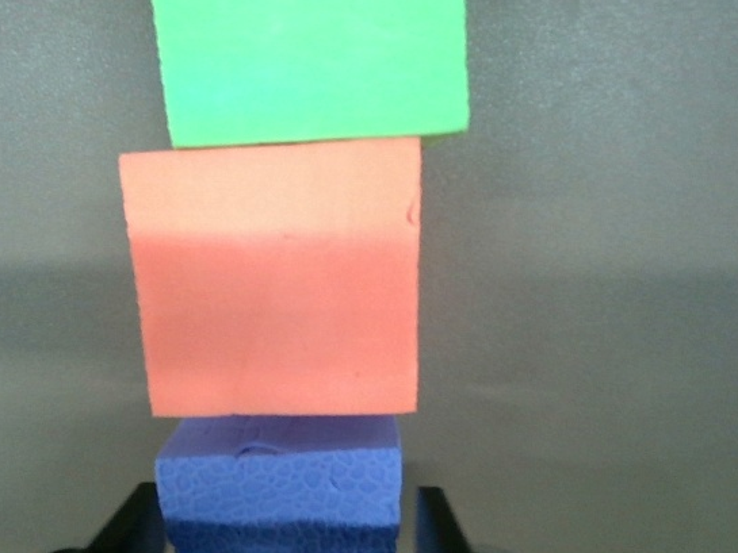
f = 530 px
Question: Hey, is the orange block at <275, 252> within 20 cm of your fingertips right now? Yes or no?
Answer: Yes

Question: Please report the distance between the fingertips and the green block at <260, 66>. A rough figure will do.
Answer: 13 cm

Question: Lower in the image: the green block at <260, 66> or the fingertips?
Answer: The fingertips

